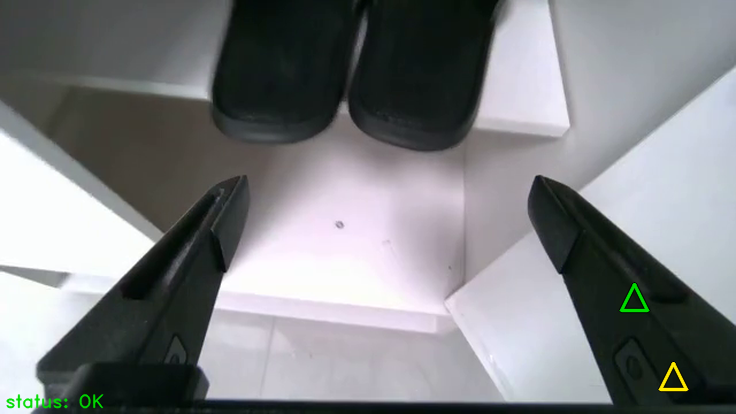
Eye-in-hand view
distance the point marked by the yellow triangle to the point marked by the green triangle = 15 mm
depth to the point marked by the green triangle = 76 mm
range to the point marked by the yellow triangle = 68 mm
